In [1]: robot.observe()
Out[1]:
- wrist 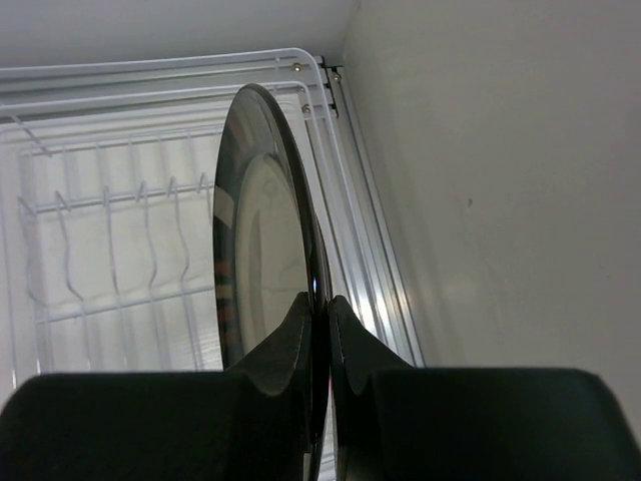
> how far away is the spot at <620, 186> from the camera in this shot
20.6 centimeters.
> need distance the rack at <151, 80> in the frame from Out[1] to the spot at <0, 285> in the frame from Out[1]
25.8 centimeters.
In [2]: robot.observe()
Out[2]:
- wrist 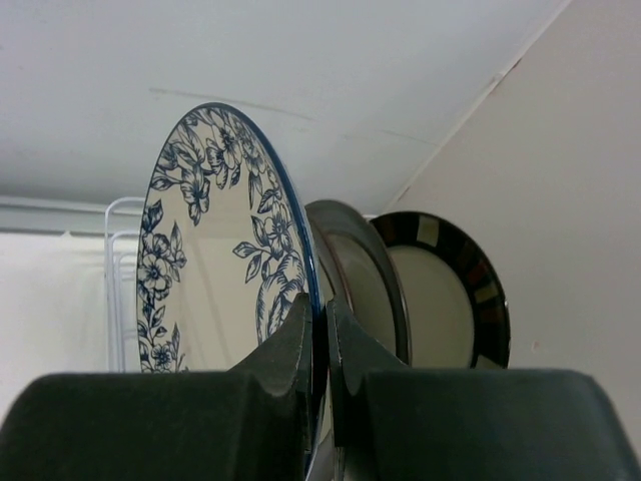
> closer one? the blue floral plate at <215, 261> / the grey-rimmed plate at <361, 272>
The blue floral plate.
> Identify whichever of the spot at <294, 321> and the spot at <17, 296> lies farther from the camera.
The spot at <17, 296>.
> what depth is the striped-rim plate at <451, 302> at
34.7 centimeters.
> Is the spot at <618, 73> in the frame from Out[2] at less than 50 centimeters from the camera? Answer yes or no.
Yes.
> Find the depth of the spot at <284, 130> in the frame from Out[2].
45.0 centimeters.
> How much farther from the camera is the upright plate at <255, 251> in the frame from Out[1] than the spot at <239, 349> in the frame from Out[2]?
3.1 centimeters.
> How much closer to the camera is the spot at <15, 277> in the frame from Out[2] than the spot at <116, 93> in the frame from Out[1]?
7.2 centimeters.
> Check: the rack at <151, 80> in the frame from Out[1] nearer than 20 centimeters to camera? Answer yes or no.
No.
